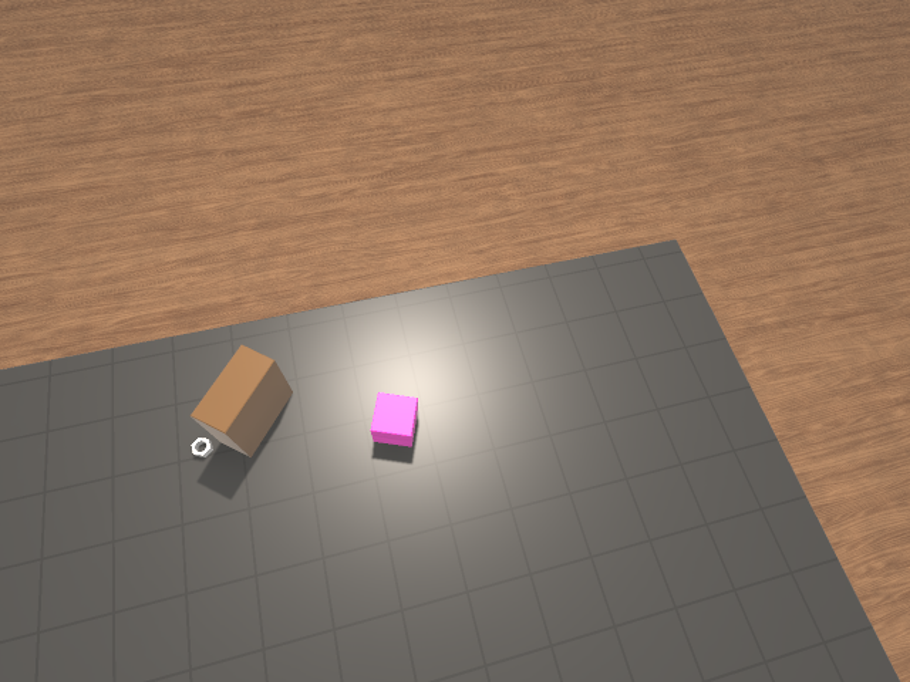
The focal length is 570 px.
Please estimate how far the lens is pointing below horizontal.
64 degrees

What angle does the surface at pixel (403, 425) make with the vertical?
90 degrees

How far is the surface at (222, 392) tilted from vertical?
90 degrees

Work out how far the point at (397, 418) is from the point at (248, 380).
137 mm

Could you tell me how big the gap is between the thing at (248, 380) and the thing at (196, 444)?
8 mm

